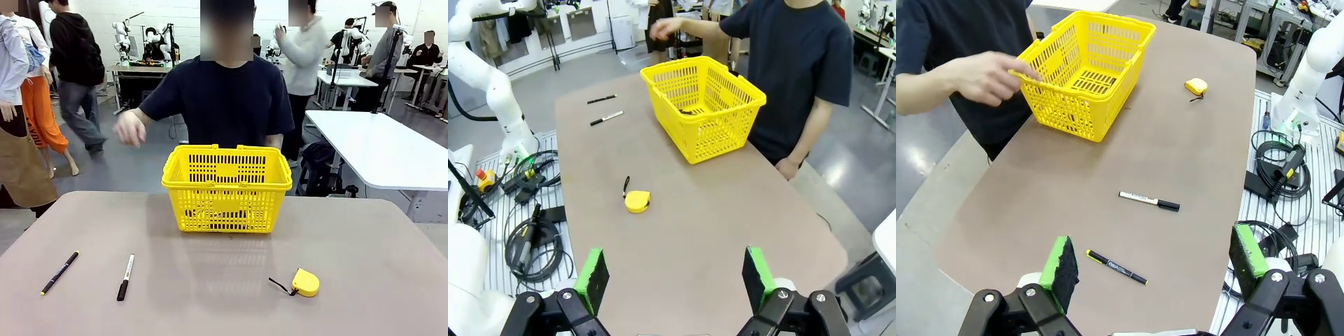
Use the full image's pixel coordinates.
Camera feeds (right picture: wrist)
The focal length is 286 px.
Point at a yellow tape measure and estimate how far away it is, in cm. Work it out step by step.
Pixel: (1196, 85)
Endpoints: (1188, 79), (1205, 92)
Size in pixels = sqrt((1205 - 1188)^2 + (92 - 79)^2) = 21 px
Physical size ≈ 6.5 cm
Depth = focal length * physical size / size in pixels = 286 * 6.5 / 21 = 88.5 cm
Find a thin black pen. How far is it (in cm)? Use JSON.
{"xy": [1115, 266], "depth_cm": 52.1}
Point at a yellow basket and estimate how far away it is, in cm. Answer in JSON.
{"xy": [1087, 72], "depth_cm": 88.2}
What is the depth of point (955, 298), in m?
1.153
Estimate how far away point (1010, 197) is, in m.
0.605
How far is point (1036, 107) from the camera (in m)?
0.652
